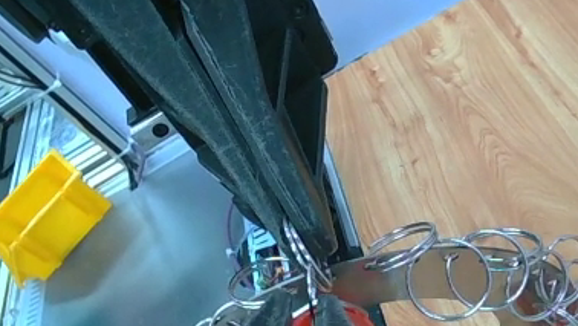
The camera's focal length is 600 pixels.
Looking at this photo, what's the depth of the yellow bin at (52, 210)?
81.6 centimetres
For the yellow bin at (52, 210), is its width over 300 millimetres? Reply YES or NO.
NO
